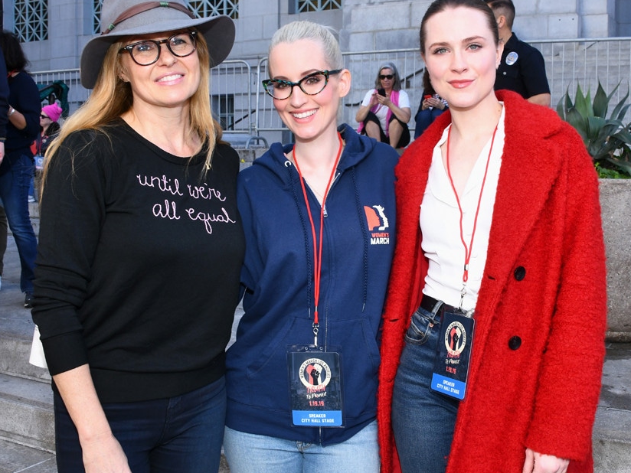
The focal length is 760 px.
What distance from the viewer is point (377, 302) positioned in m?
2.32

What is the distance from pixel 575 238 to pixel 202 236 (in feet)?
3.38

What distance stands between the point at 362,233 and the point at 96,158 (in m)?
0.81

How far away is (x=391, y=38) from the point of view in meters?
11.5

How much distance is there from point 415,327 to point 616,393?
193 centimetres

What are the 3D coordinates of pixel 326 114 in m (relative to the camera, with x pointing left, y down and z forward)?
(-0.03, -0.38, 2.37)

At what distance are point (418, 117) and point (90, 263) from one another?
6356mm

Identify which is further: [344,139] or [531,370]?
[344,139]

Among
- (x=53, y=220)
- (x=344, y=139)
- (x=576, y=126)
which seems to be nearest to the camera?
(x=53, y=220)

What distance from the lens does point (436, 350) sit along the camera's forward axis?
85.9 inches

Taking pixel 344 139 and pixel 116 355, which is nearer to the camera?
pixel 116 355

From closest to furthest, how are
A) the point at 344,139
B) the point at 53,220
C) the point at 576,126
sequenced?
the point at 53,220 < the point at 344,139 < the point at 576,126

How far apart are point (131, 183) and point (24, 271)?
4154 millimetres

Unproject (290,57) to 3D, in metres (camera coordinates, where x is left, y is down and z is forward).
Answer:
(0.08, -0.54, 2.31)

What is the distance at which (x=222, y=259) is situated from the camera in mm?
2211

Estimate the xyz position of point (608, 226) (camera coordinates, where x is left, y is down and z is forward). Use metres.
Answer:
(-1.72, -0.06, 4.48)

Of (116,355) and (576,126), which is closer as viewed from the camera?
(116,355)

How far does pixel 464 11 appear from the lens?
2.21 m

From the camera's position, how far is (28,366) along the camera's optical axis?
186 inches

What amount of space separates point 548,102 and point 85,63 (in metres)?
3.68

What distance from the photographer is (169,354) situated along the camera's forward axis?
84.9 inches

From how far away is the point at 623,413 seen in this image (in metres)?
3.42

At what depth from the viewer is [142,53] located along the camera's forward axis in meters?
2.33
